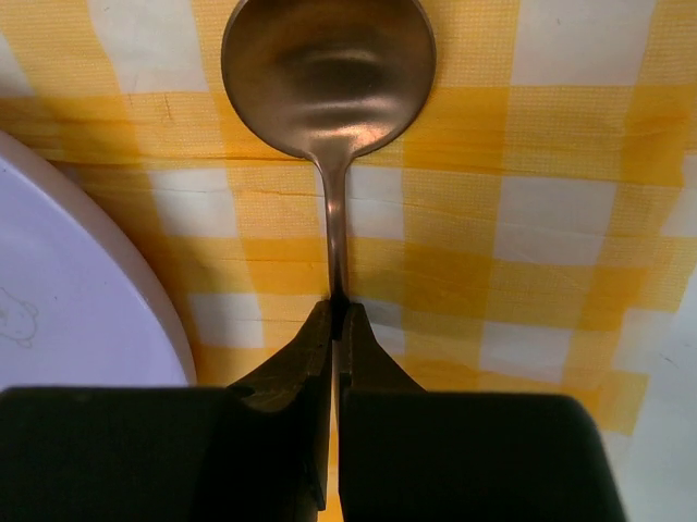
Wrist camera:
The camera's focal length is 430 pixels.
Q1. What is the direct line distance between the copper spoon at pixel (327, 76) and the surface at (292, 496)?
A. 488mm
B. 273mm
C. 86mm
D. 153mm
A1. C

Q2. Give the depth of the plate at pixel (65, 294) relative to the camera.
A. 96mm
B. 160mm
A2. B

Q3. Tell me how far into the scene the copper spoon at pixel (327, 76) sits, measured from the camera.
A. 340mm
B. 184mm
C. 99mm
A3. C

Q4. How far from the camera would you say the surface at (179, 66) is?
A. 111mm
B. 63mm
A4. A

Q5. How far is the surface at (469, 127) from me, looking through this camera?
A. 212mm
B. 106mm
A5. B

Q6. I want to know how far the surface at (599, 20) is from the camera.
A. 180mm
B. 356mm
C. 705mm
D. 91mm
A6. D

Q7. the depth at the surface at (325, 224)?
A. 128mm
B. 91mm
A7. A

